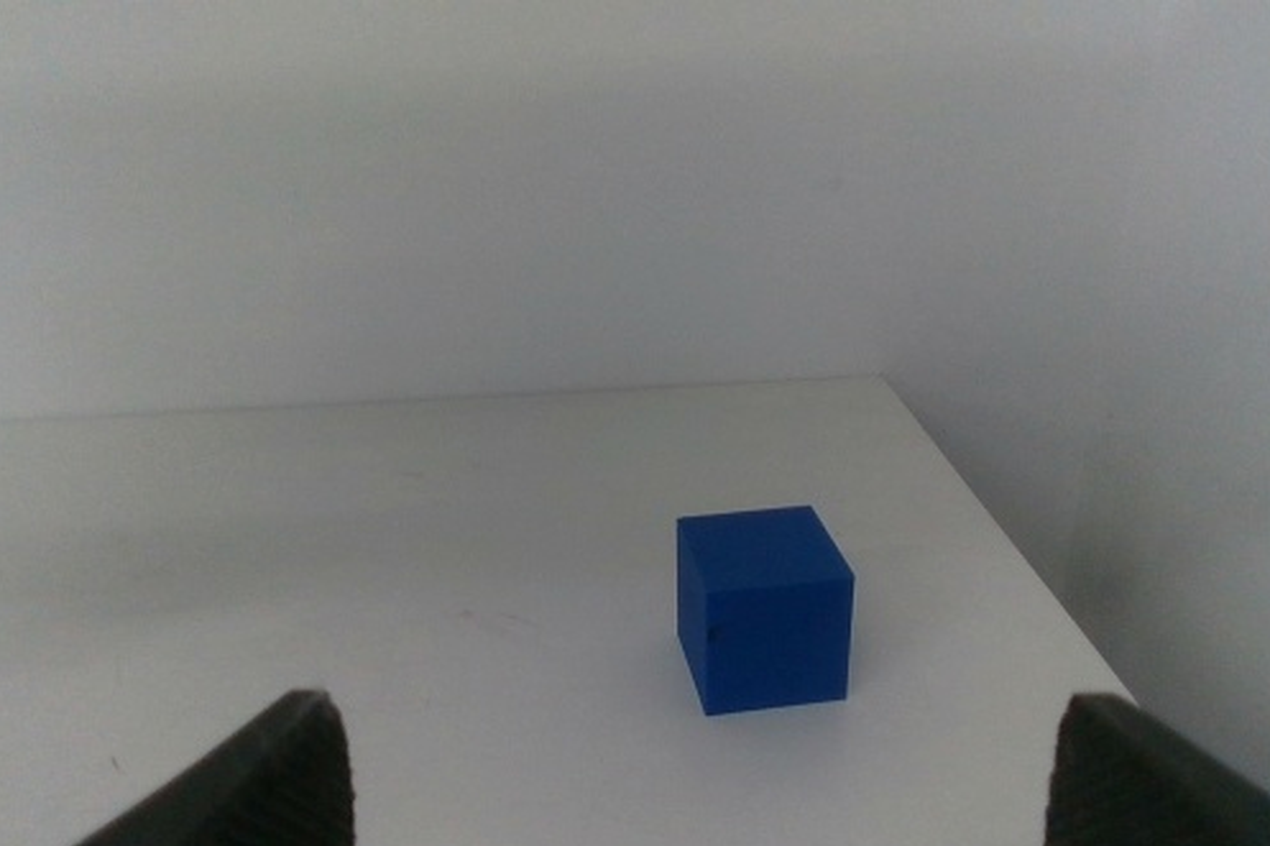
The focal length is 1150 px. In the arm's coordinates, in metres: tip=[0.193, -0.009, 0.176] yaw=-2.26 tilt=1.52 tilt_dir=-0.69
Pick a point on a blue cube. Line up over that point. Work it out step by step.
Blue cube: pixel (765, 576)
Going straight down, the gripper lands: below the picture
Offset right in the picture ≈ 0.031 m
Offset up in the picture ≈ 0.241 m
Picture right, in the arm's axes = (cos(yaw), sin(yaw)) = (cos(-2.26), sin(-2.26)) = (-0.636, -0.772)
Picture up, in the arm's axes = (-sin(yaw), cos(yaw)) = (0.772, -0.636)
Move = offset right · picture right + offset up · picture up = 0.031 · (-0.636, -0.772) + 0.241 · (0.772, -0.636) = (0.166, -0.177) m
Goal = tip + move = (0.193, -0.009) + (0.166, -0.177) = (0.359, -0.186) m
Distance to move = √(0.166² + (-0.177)²) = 0.243 m
Lined up before the move (within 0.02 m)? 0.243 ≥ 0.02, so no
